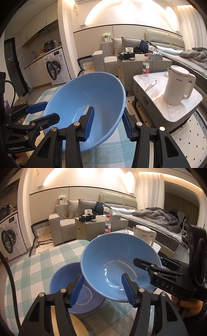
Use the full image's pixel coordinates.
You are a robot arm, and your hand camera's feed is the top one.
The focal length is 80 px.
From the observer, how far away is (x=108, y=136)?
0.07m

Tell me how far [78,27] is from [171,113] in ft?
8.05

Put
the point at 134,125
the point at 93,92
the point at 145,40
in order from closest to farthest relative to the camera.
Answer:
the point at 134,125 < the point at 93,92 < the point at 145,40

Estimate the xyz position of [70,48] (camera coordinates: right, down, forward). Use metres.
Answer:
(-0.840, -0.919, 1.484)

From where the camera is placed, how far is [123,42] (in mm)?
1343

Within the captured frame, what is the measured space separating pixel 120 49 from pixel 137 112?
141.7 centimetres

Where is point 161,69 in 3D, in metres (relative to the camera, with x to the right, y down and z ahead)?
(0.679, -0.253, 0.807)

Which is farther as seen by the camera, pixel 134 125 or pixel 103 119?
pixel 103 119

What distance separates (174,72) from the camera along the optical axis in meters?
0.31

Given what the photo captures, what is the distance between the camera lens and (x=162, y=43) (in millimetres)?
1613

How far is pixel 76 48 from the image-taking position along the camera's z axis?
5.986 ft

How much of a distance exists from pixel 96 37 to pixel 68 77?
4.064 feet

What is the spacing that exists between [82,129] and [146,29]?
249.7cm

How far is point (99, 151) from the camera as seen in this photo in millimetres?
193

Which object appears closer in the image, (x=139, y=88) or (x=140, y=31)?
(x=139, y=88)

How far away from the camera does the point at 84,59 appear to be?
2.02 m

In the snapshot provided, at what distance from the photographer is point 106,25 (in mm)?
1544

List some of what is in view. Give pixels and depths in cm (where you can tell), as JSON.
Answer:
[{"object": "white kettle", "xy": [178, 85]}, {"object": "light blue bowl", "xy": [84, 103], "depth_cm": 19.0}, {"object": "marble side table", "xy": [174, 112]}]
